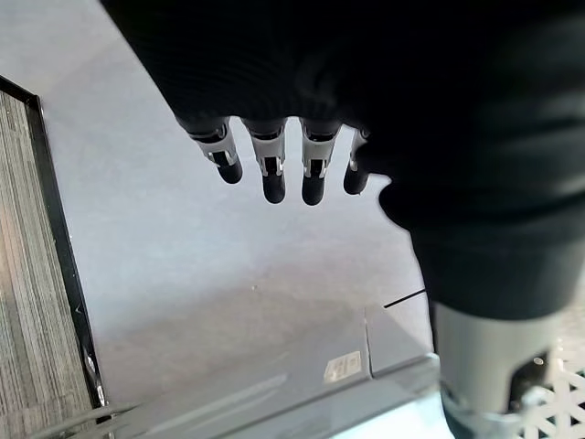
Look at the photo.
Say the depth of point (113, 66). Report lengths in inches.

Looks like 32.4 in.

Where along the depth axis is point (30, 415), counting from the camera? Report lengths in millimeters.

Around 594 mm.

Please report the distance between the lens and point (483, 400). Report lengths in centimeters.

I'd say 6.2 cm.

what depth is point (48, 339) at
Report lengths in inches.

Around 27.5 in.

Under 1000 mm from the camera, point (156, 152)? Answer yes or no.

Yes

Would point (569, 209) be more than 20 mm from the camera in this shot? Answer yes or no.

Yes

